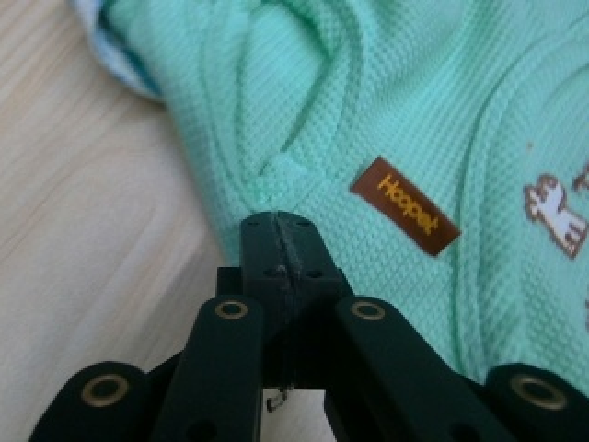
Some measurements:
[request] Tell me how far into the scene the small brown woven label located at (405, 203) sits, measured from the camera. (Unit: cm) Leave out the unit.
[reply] 10.5
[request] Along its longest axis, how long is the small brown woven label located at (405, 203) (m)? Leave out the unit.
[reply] 0.028
